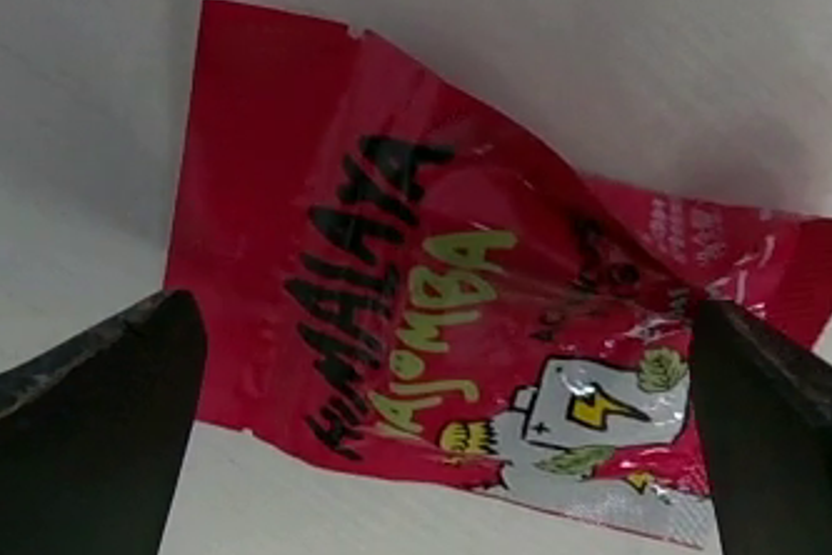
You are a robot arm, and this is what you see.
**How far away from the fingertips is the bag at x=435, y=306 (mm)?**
The distance from the fingertips to the bag at x=435, y=306 is 4 mm.

